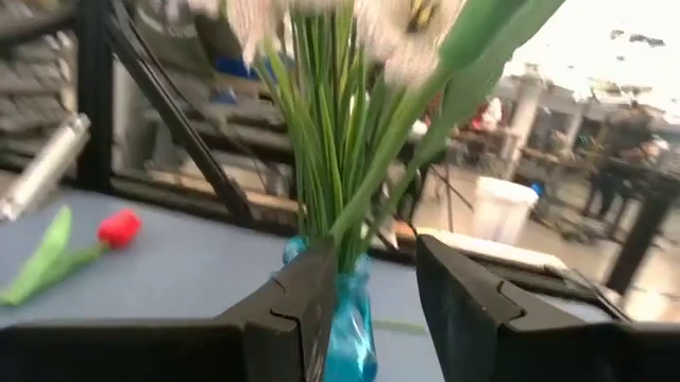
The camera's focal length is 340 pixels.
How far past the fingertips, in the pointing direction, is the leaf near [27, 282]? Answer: 5.3 in
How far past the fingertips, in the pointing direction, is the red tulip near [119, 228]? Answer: 9.0 in
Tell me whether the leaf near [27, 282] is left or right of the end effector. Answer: left
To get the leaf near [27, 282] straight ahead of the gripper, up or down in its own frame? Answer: down
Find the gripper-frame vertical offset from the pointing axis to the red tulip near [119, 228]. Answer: down by 4.2 in
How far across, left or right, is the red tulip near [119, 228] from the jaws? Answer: left by 9.9 in
